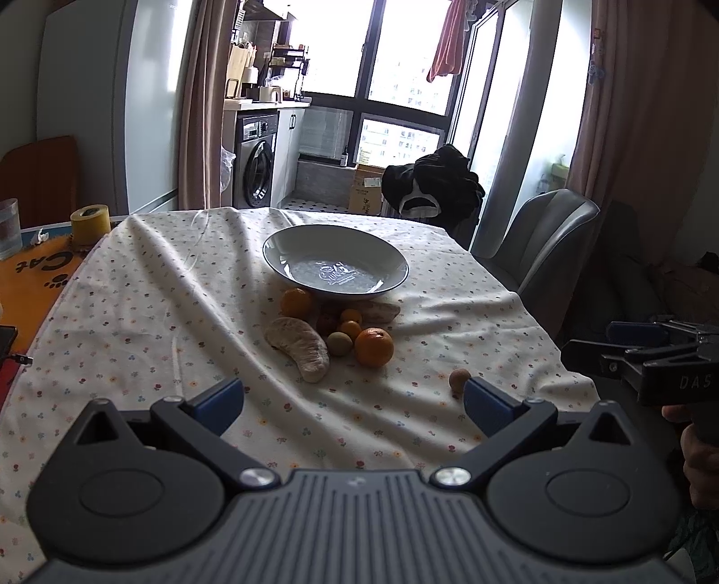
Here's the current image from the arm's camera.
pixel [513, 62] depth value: 1.337 meters
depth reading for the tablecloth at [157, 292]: 0.384 meters
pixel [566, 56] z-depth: 0.920 meters
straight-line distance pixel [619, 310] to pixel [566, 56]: 1.154 meters
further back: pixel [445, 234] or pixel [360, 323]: Pixel [445, 234]
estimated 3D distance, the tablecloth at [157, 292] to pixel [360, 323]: 0.267 meters
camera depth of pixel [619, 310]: 1.149 meters
